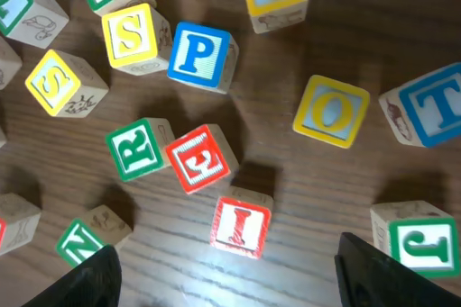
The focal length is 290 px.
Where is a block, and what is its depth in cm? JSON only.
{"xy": [67, 86], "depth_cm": 17.3}
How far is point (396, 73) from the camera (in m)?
0.16
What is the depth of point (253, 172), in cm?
18.6
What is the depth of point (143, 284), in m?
0.21
